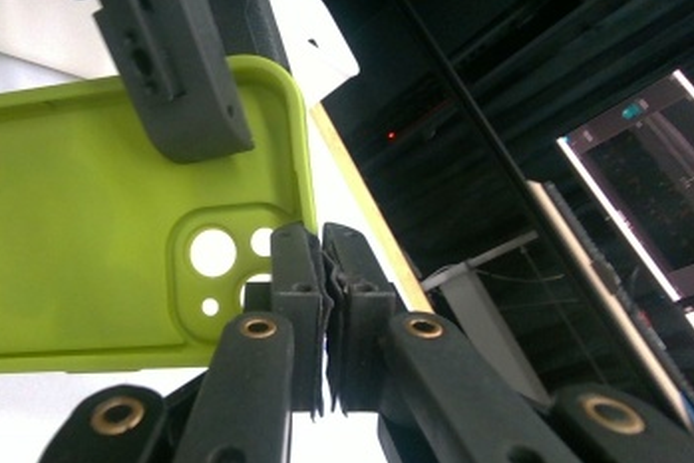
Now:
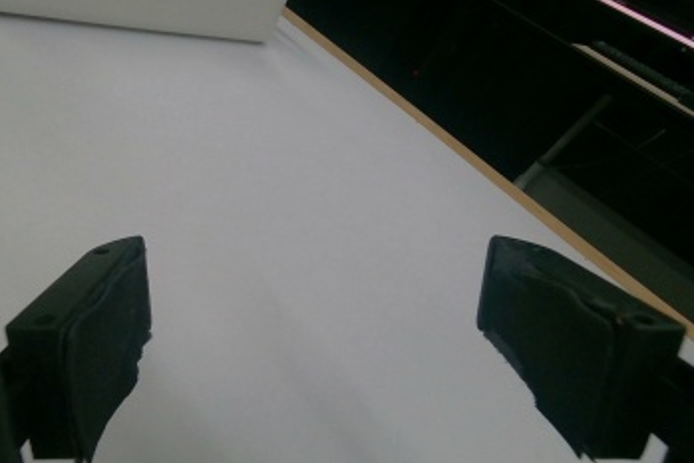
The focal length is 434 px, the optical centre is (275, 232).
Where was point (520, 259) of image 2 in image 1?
on the gripper
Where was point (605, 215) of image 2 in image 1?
[500, 328]
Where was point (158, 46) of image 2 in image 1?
hidden
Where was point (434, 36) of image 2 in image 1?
[419, 117]
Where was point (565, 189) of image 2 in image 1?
[477, 294]
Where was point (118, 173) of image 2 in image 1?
hidden
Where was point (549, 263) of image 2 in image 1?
on the gripper
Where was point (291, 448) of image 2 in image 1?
out of view
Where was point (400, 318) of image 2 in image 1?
out of view
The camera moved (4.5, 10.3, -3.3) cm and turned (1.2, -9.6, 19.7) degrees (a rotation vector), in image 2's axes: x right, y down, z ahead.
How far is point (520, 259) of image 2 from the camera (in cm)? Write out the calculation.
Same point in image 1: it moves with the camera, so can't triangulate
Depth by eye ≈ 8.7 cm
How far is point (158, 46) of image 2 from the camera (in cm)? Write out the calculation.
Same point in image 1: hidden, so can't triangulate
Depth by eye ≈ 33.6 cm
